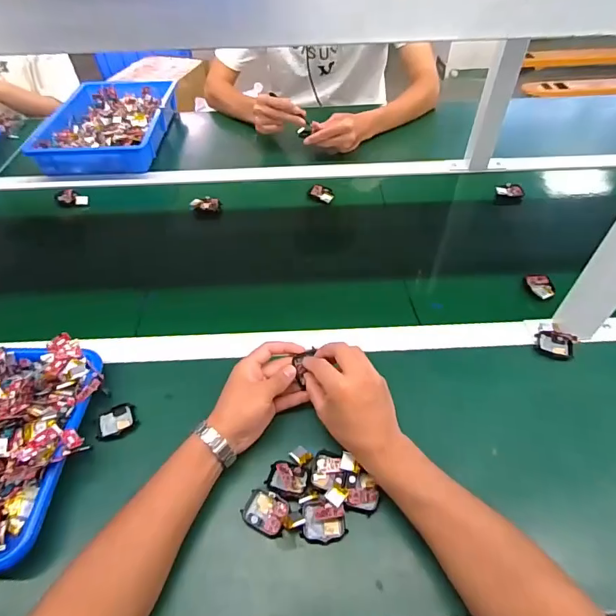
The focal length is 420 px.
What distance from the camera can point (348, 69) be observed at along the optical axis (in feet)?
3.448

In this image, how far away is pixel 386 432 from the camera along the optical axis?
16.71 inches

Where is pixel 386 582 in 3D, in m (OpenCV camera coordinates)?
(0.075, 0.263, 0.401)

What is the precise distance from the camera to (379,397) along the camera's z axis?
426 millimetres

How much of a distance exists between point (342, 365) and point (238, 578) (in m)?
0.228

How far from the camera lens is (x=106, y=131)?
2.928 feet

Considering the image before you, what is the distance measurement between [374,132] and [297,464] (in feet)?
2.395

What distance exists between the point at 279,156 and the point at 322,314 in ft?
1.255

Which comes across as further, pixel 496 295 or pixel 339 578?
pixel 496 295

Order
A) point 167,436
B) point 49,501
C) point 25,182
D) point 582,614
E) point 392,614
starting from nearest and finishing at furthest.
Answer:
point 582,614 < point 392,614 < point 49,501 < point 167,436 < point 25,182

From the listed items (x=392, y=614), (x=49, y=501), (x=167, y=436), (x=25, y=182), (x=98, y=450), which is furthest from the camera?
(x=25, y=182)

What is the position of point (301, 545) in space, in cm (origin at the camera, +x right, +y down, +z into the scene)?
(-0.7, 23.9, 42.2)

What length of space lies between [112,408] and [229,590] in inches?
9.80

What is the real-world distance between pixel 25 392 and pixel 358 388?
0.370 m

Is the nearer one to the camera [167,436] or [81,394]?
[81,394]

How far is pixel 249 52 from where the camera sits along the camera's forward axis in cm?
100.8

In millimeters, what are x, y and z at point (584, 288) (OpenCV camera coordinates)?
(351, -25, 531)

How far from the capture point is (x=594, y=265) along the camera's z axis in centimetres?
50.7

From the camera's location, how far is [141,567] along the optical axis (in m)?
0.382

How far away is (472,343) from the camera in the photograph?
0.601 meters

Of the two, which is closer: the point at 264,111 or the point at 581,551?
the point at 581,551

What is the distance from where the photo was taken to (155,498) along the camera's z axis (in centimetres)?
40.5

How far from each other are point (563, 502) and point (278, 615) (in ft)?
1.125
